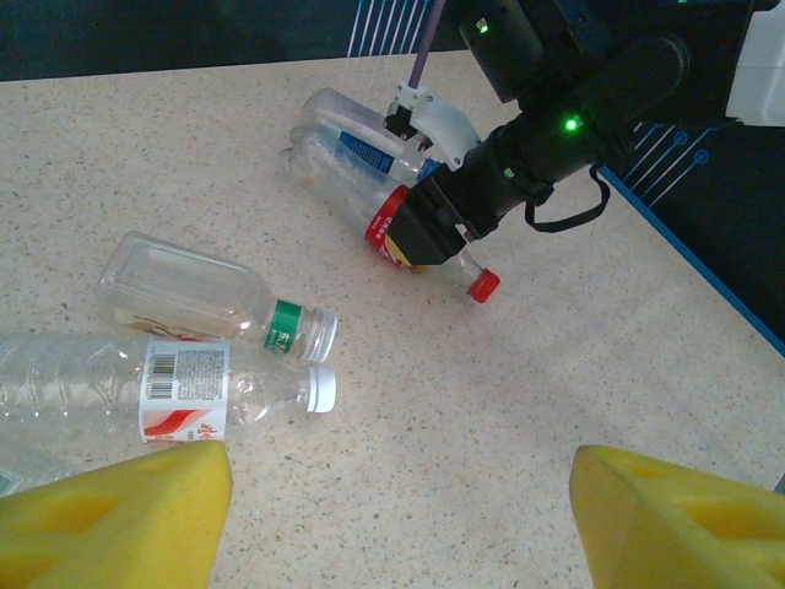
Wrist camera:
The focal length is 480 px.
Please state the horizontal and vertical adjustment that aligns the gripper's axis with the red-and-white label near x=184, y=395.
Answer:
Move the gripper 5.0 inches to the left and 4.3 inches down.
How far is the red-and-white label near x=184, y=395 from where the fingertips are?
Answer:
About 9.0 inches straight-line.
